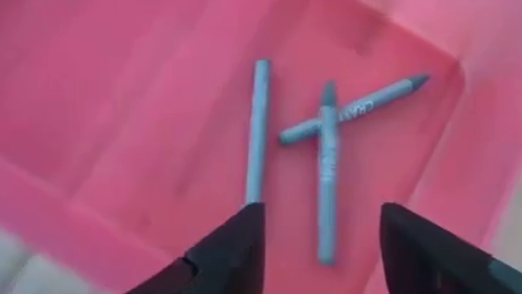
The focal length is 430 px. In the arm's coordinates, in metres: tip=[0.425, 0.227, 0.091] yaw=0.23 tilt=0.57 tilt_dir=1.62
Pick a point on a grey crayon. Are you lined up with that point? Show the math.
Grey crayon: at (257, 139)
Spot straight below the gripper: (289, 233)
Offset right in the image ≈ -0.016 m
Offset up in the image ≈ 0.046 m
Image right, in the arm's axes = (cos(yaw), sin(yaw)) = (cos(0.23), sin(0.23)) = (0.974, 0.228)
Image up, in the arm's axes = (-sin(yaw), cos(yaw)) = (-0.228, 0.974)
Move = offset right * image right + offset up * image up = -0.016 * (0.974, 0.228) + 0.046 * (-0.228, 0.974) = (-0.026, 0.041) m
New position = tip + move = (0.425, 0.227) + (-0.026, 0.041) = (0.399, 0.268) m
Distance to move = sqrt((-0.026)^2 + 0.041^2) = 0.049 m
Lined up (within 0.02 m)? 0.049 >= 0.02, so no
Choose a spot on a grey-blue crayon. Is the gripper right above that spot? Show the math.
Grey-blue crayon: at (328, 151)
Spot straight below the gripper: (289, 233)
Offset right in the image ≈ 0.020 m
Offset up in the image ≈ 0.041 m
Image right, in the arm's axes = (cos(yaw), sin(yaw)) = (cos(0.23), sin(0.23)) = (0.974, 0.228)
Image up, in the arm's axes = (-sin(yaw), cos(yaw)) = (-0.228, 0.974)
Move = offset right * image right + offset up * image up = 0.020 * (0.974, 0.228) + 0.041 * (-0.228, 0.974) = (0.010, 0.044) m
New position = tip + move = (0.425, 0.227) + (0.010, 0.044) = (0.435, 0.271) m
Distance to move = sqrt(0.010^2 + 0.044^2) = 0.045 m
Lined up (within 0.02 m)? 0.045 >= 0.02, so no
